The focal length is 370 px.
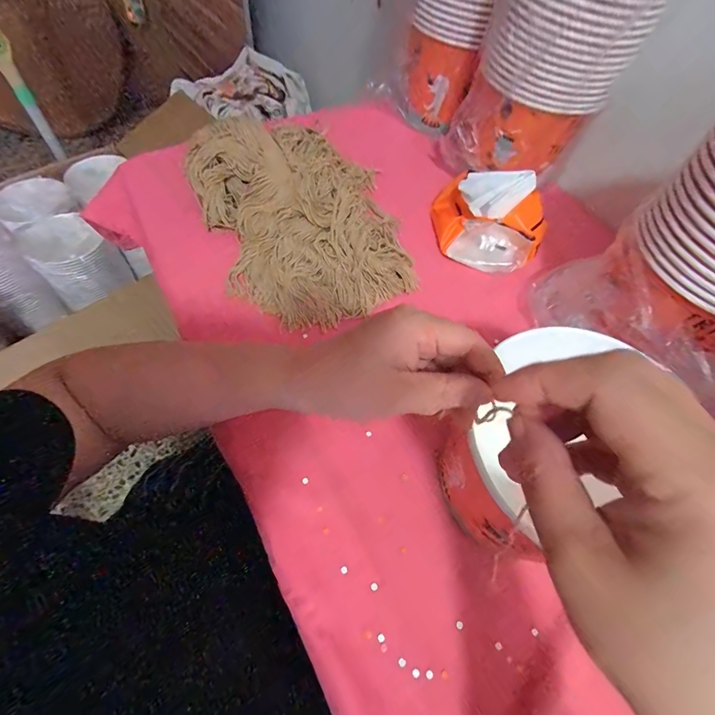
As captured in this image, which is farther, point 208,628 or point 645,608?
point 208,628

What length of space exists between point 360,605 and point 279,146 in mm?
477

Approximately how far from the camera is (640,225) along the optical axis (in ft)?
1.125

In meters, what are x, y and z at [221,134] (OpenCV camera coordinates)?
(-0.160, -0.263, 0.434)

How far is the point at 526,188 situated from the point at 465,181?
0.252ft

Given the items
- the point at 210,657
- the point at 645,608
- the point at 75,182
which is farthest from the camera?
the point at 75,182

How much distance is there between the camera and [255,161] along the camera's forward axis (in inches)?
17.02

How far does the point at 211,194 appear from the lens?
44.1 centimetres

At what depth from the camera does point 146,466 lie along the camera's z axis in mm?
311

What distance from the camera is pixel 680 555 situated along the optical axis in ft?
0.316

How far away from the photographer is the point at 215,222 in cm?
45.5

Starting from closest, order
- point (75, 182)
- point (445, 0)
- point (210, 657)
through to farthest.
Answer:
point (210, 657), point (445, 0), point (75, 182)

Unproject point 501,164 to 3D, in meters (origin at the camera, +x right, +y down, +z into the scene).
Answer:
(0.199, -0.267, 0.510)

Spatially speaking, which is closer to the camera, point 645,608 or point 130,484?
point 645,608

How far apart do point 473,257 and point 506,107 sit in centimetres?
18.1

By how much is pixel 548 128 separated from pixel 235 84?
766 mm

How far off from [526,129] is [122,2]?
163.2 cm

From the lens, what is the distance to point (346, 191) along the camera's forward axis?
0.412 metres

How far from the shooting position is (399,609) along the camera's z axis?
0.294 metres

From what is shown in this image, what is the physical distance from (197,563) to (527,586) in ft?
0.928

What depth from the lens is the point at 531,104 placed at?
1.446 ft

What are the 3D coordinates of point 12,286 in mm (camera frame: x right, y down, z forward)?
(-803, -165, 858)
